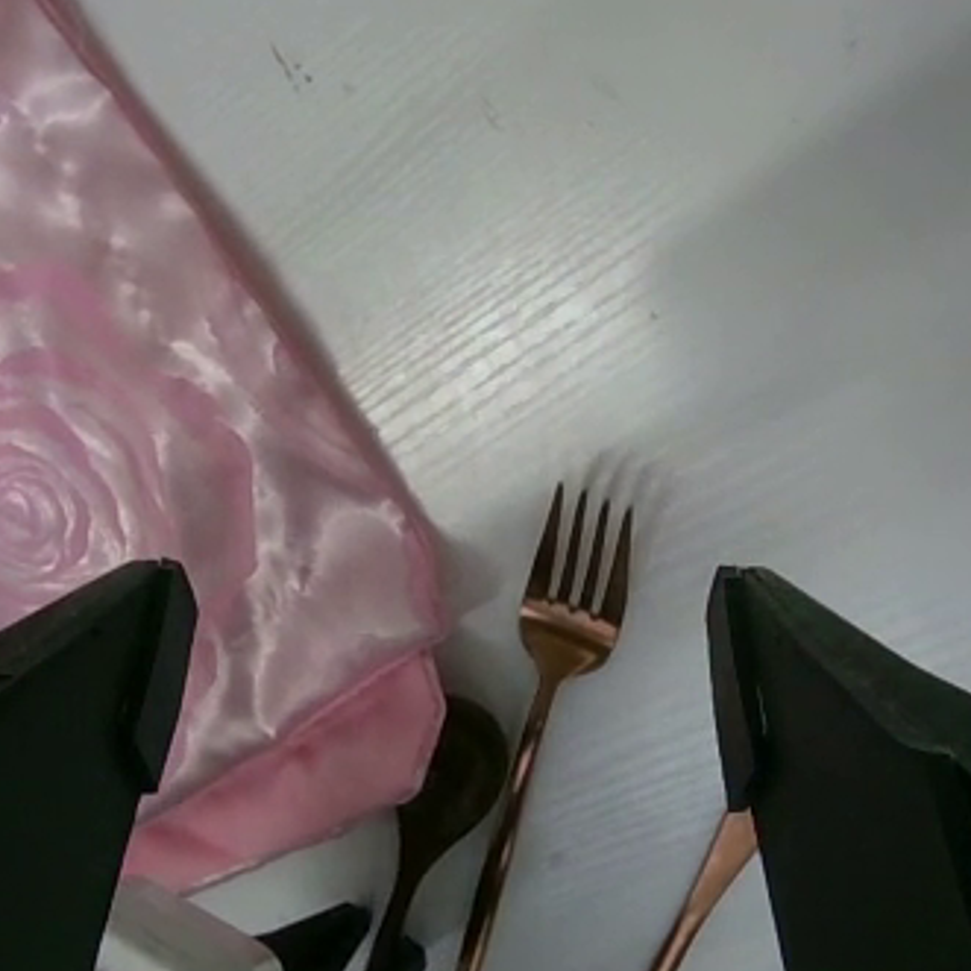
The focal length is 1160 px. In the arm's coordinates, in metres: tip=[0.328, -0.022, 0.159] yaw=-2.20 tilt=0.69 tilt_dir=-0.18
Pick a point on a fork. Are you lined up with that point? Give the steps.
Fork: at (558, 599)
Spot straight below the gripper: (669, 379)
Gap right in the image ≈ -0.026 m
Gap up in the image ≈ -0.061 m
Image right, in the arm's axes = (cos(yaw), sin(yaw)) = (cos(-2.20), sin(-2.20)) = (-0.589, -0.808)
Image up, in the arm's axes = (-sin(yaw), cos(yaw)) = (0.808, -0.589)
Move = gap right × image right + gap up × image up = -0.026 × (-0.589, -0.808) + (-0.061) × (0.808, -0.589) = (-0.034, 0.057) m
New position = tip + move = (0.328, -0.022) + (-0.034, 0.057) = (0.294, 0.035) m
Distance to move = √((-0.034)² + 0.057²) = 0.066 m
Lined up (within 0.02 m)? 0.066 ≥ 0.02, so no
